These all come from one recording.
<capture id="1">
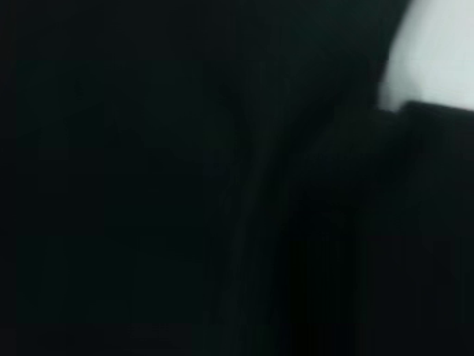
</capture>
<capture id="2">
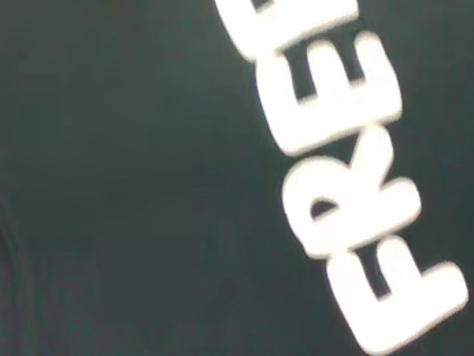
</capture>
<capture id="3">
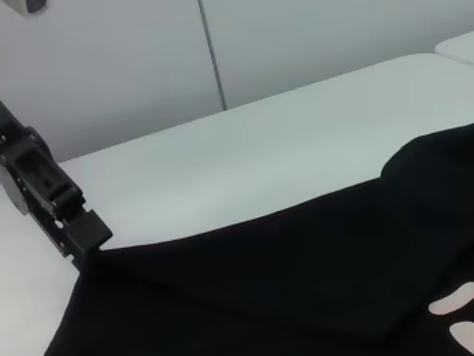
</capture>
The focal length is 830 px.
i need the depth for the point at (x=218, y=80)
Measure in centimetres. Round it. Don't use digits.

Eighty-five centimetres

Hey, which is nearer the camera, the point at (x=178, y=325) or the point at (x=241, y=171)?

The point at (x=178, y=325)

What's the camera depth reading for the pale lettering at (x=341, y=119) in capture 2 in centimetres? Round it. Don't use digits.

Thirty-two centimetres

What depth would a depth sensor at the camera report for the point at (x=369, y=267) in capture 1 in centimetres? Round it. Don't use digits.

Twenty-two centimetres

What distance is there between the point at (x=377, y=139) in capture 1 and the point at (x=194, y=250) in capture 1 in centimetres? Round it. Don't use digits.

Six centimetres

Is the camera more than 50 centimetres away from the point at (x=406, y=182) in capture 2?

No

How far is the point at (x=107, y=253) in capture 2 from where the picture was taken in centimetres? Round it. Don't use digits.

Thirty centimetres

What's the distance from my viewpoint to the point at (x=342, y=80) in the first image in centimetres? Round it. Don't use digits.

Twenty-two centimetres

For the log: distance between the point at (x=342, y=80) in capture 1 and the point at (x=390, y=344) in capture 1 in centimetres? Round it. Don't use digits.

Seven centimetres

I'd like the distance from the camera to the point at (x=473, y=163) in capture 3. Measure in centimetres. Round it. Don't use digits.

Fifty-five centimetres

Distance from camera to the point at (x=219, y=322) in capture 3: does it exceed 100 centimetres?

No

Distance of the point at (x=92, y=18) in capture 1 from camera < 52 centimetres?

Yes

